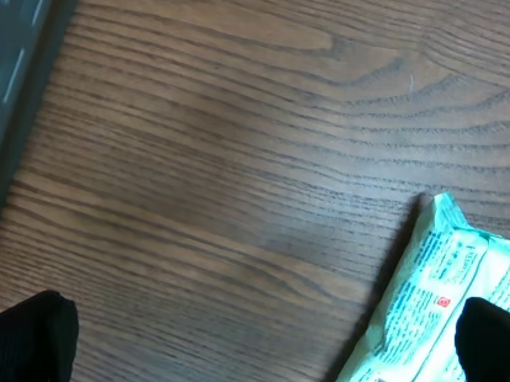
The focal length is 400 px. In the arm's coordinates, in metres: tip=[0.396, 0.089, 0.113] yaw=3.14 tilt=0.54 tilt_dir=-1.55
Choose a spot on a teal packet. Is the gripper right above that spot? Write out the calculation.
Teal packet: pixel (462, 264)
Spot straight below the gripper: (263, 255)
Error right in the picture: about 0.091 m
Error up in the picture: about 0.000 m
Picture right, in the arm's axes = (cos(yaw), sin(yaw)) = (cos(3.14), sin(3.14)) = (-1.000, 0.002)
Picture up, in the arm's axes = (-sin(yaw), cos(yaw)) = (-0.002, -1.000)
Move = error right * picture right + error up * picture up = 0.091 * (-1.000, 0.002) + 0.000 * (-0.002, -1.000) = (-0.091, 0.000) m
Goal = tip + move = (0.396, 0.089) + (-0.091, 0.000) = (0.305, 0.089) m
Distance to move = sqrt((-0.091)^2 + 0.000^2) = 0.091 m
Lined up (within 0.02 m)? 0.091 >= 0.02, so no
